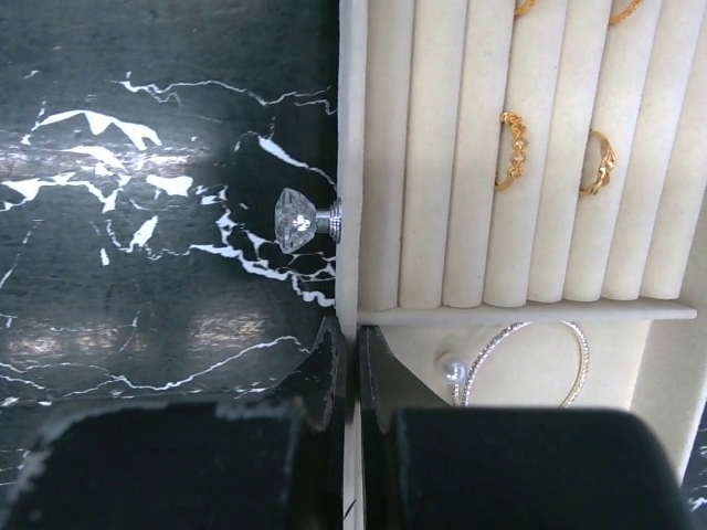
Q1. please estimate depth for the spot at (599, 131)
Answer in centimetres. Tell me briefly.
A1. About 14.0 centimetres.

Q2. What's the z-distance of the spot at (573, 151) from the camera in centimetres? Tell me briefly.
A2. Its depth is about 13.8 centimetres.

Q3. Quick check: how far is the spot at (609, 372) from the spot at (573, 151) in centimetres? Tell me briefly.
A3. roughly 9.4 centimetres

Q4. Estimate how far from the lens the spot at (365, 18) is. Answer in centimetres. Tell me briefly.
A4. Close to 11.5 centimetres.

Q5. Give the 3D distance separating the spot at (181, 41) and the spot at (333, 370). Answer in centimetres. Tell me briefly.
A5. Around 11.3 centimetres.

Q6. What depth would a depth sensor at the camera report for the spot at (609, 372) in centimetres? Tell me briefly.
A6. Close to 17.5 centimetres.

